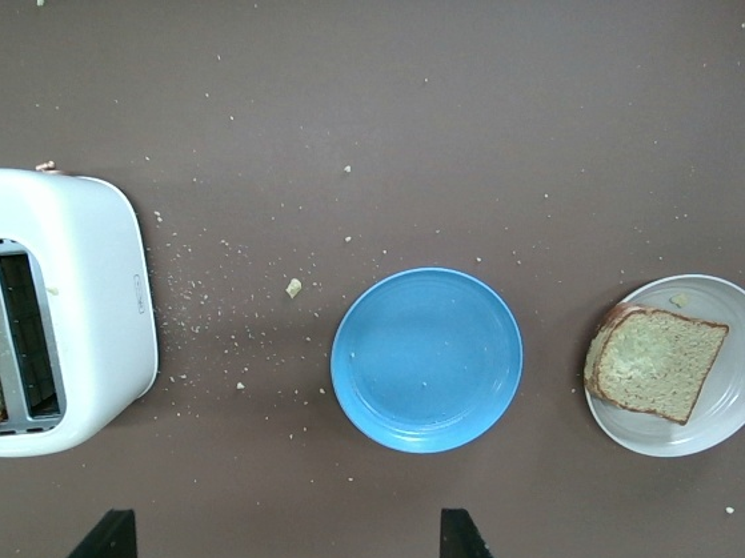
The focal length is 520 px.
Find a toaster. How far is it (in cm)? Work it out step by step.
Pixel: (49, 245)
Edge pixels: (4, 169), (60, 451)
Apparent size = sqrt((60 - 4)^2 + (451 - 169)^2) = 288 px
Actual size ≈ 21.4 cm
Depth = focal length * actual size / apparent size = 520 * 21.4 / 288 = 38.6 cm
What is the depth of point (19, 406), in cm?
39.8
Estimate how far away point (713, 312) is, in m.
0.536
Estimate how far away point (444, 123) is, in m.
0.507
